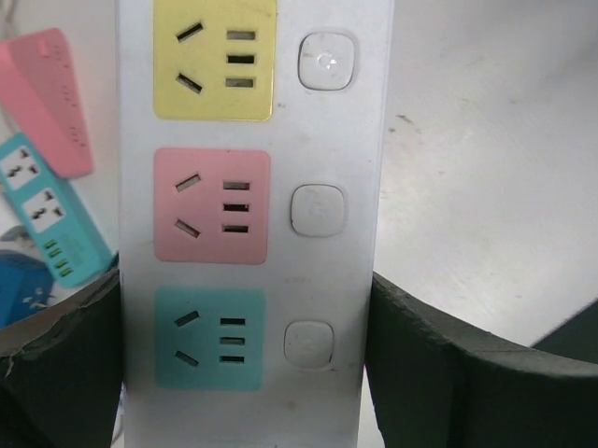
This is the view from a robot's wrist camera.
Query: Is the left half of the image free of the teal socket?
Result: no
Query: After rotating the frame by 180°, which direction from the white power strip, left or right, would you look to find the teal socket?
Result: right
